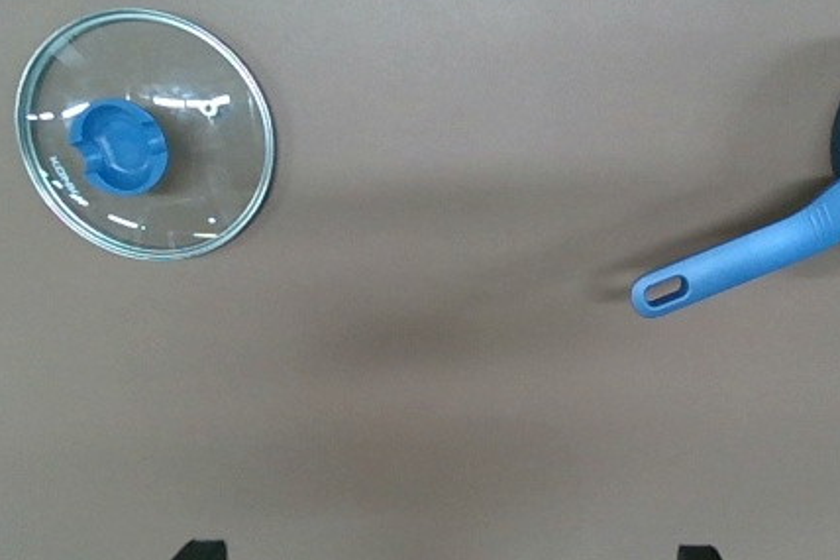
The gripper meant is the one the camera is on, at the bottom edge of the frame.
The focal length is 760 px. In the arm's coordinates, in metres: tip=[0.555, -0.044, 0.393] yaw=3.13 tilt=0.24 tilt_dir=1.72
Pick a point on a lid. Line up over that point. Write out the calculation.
Lid: pixel (142, 122)
Spot straight below the gripper: (466, 178)
Error right in the image ≈ -0.200 m
Error up in the image ≈ 0.052 m
Image right, in the arm's axes = (cos(yaw), sin(yaw)) = (cos(3.13), sin(3.13)) = (-1.000, 0.012)
Image up, in the arm's axes = (-sin(yaw), cos(yaw)) = (-0.012, -1.000)
Move = error right × image right + error up × image up = -0.200 × (-1.000, 0.012) + 0.052 × (-0.012, -1.000) = (0.199, -0.054) m
Goal = tip + move = (0.555, -0.044) + (0.199, -0.054) = (0.754, -0.098) m
Distance to move = √(0.199² + (-0.054)²) = 0.206 m
Lined up before the move (within 0.02 m)? 0.206 ≥ 0.02, so no
